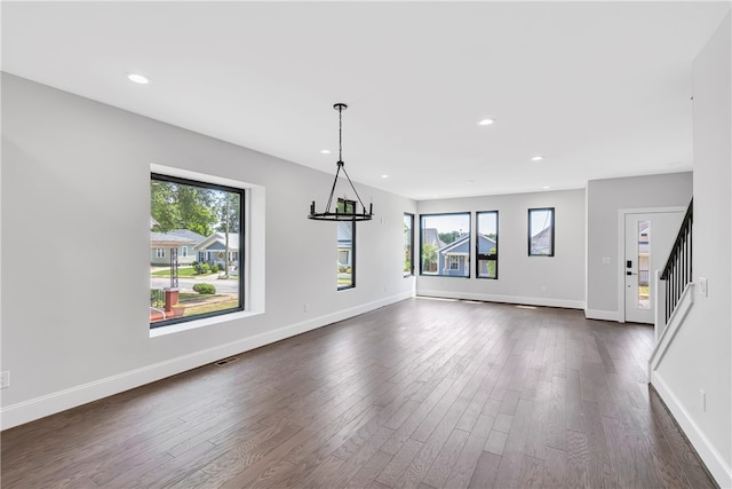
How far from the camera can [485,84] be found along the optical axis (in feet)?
8.79

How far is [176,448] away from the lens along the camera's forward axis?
237cm

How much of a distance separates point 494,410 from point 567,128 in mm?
2936

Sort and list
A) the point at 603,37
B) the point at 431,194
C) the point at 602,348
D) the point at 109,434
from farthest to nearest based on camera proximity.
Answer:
the point at 431,194 → the point at 602,348 → the point at 109,434 → the point at 603,37

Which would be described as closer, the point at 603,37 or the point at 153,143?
the point at 603,37

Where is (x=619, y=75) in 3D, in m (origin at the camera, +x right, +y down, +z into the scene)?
(1.85, -1.24, 2.53)

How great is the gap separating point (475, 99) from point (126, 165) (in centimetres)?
325

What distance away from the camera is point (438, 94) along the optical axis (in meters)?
2.87

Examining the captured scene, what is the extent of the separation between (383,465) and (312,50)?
2675 millimetres

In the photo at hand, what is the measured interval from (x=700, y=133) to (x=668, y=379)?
80.7 inches

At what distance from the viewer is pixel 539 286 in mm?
7910

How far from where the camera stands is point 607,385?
340 cm

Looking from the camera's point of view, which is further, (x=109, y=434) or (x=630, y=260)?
(x=630, y=260)

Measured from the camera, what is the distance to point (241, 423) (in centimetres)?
270

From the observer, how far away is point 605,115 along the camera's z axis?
3293 mm

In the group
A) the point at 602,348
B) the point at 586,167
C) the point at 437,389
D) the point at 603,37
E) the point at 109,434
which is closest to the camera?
the point at 603,37

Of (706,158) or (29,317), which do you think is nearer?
(706,158)

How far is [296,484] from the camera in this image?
2.00 metres

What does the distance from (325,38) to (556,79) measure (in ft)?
5.72

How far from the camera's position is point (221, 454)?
2.30 metres

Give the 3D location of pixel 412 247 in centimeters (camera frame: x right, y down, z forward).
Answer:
(126, 9, 941)

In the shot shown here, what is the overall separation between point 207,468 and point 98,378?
168 cm

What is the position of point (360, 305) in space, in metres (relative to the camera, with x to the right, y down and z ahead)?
(-0.10, 1.21, 6.91)
